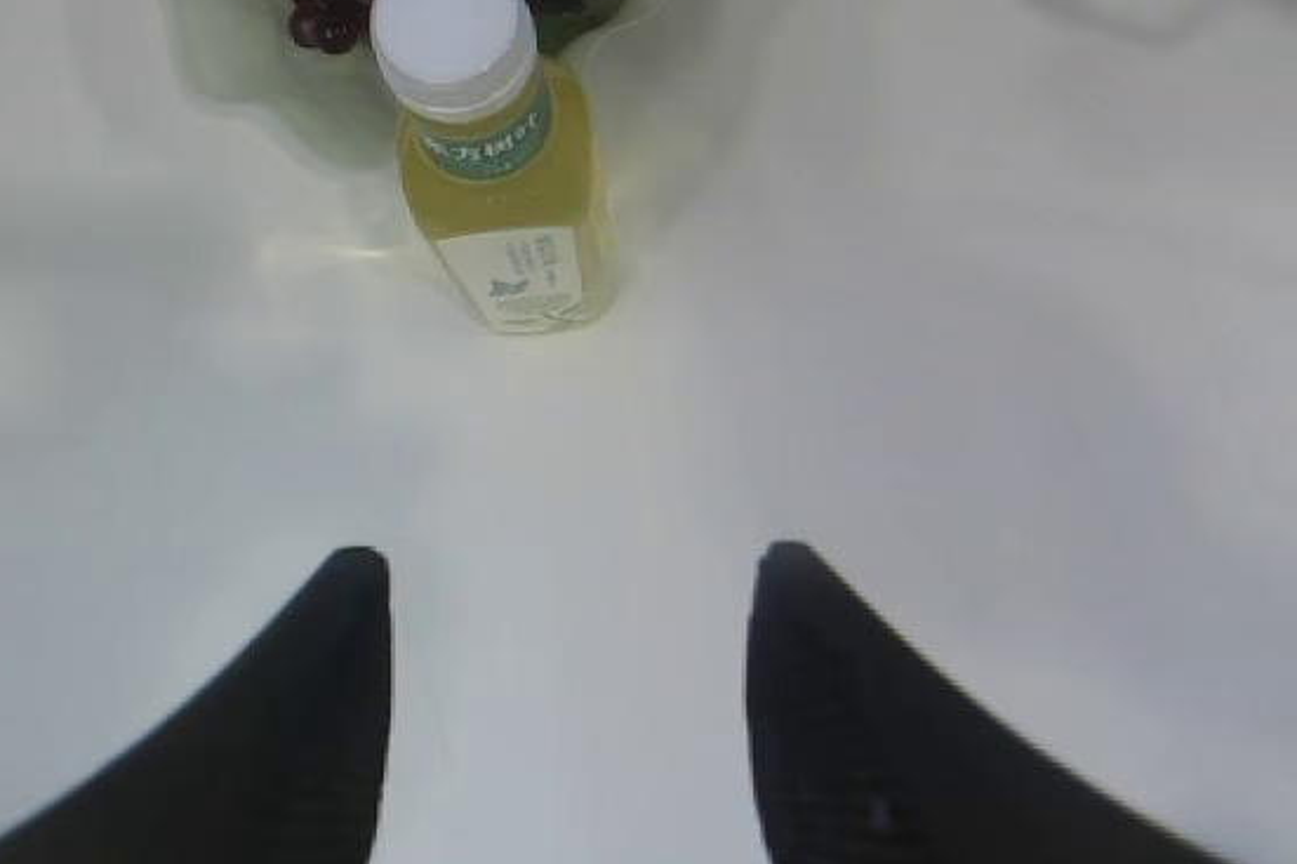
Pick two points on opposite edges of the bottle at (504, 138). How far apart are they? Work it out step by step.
Actual span ≈ 5.9 cm
Edge pixels: (399, 160), (591, 120)
Apparent span = sqrt((591 - 399)^2 + (160 - 120)^2) = 196 px
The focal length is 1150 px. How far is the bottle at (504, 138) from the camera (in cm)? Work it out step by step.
Distance = focal length * actual span / apparent span = 1150 * 5.9 / 196 = 34.6 cm
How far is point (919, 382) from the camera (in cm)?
45.2
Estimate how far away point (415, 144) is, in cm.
34.3
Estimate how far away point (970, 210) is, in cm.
46.7
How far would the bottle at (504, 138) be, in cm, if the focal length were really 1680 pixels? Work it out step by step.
Distance = focal length * actual span / apparent span = 1680 * 5.9 / 196 = 50.6 cm
